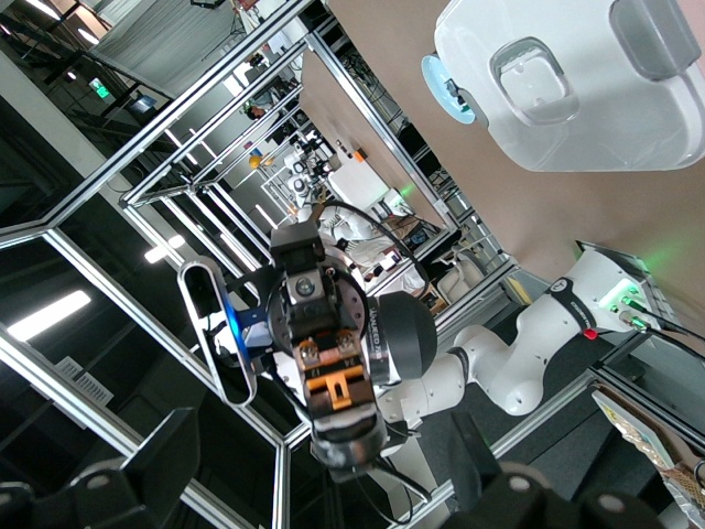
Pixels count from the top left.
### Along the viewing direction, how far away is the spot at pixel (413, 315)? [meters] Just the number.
0.444

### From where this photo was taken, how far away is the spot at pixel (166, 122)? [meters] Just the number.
1.423

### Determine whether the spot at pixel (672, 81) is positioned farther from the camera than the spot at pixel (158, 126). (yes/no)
No

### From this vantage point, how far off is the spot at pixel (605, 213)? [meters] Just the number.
0.824

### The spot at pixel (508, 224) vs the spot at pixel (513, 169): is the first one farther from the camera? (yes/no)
Yes

